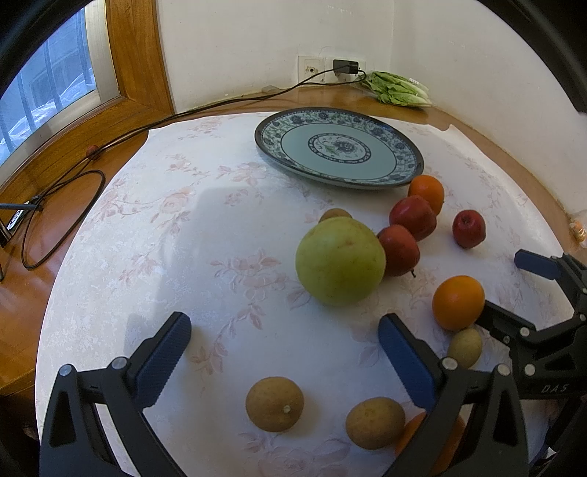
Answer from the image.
Q: Is the gap between the camera and pixel (286, 153) smaller than 20 inches?
A: yes
Q: Which sits in front relative to the camera, pixel (367, 262) or pixel (467, 199)?
A: pixel (367, 262)
Q: Taking 7.1 inches as the threshold, is pixel (323, 287) beyond it from the camera?
A: no
